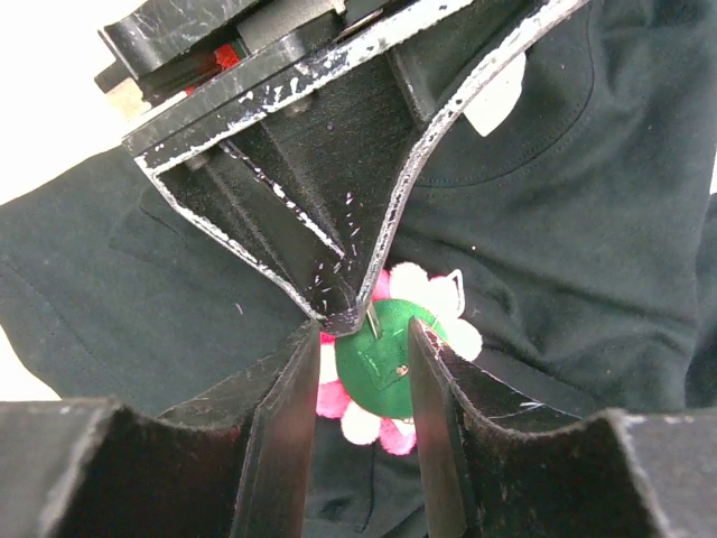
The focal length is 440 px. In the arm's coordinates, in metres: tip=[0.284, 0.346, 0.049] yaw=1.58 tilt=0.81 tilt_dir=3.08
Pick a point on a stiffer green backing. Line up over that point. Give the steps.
Stiffer green backing: at (387, 361)
Spot straight below the gripper: (358, 315)
Offset right in the image ≈ 0.008 m
Offset up in the image ≈ -0.012 m
Image right, in the arm's axes = (cos(yaw), sin(yaw)) = (cos(1.58), sin(1.58)) = (-0.009, 1.000)
Image up, in the arm's axes = (-sin(yaw), cos(yaw)) = (-1.000, -0.009)
Move = offset right × image right + offset up × image up = 0.008 × (-0.009, 1.000) + (-0.012) × (-1.000, -0.009) = (0.012, 0.008) m
New position = tip + move = (0.284, 0.346) + (0.012, 0.008) = (0.296, 0.354) m
Length of the move = √(0.012² + 0.008²) = 0.014 m
Lined up before the move (within 0.02 m)? 0.014 < 0.02, so yes
